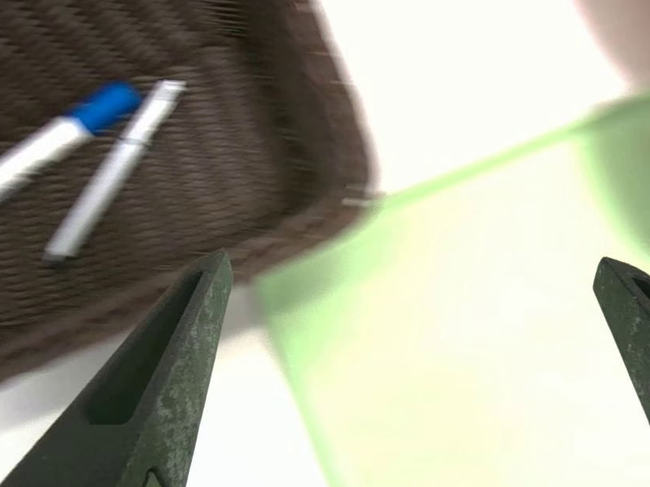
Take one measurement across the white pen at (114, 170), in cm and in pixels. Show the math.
Actual size ≈ 13.8 cm
Endpoints: (53, 261), (175, 80)
Size in the image = √((175 - 53)² + (261 - 80)²) = 218 px
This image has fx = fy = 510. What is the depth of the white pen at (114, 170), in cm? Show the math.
Distance from the camera = focal length · actual size / size in the image = 510 · 13.8 / 218 = 32.3 cm
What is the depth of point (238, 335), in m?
0.323
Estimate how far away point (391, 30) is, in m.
0.346
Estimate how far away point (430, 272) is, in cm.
32.1
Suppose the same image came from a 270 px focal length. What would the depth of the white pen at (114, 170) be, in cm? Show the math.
Distance from the camera = focal length · actual size / size in the image = 270 · 13.8 / 218 = 17.1 cm
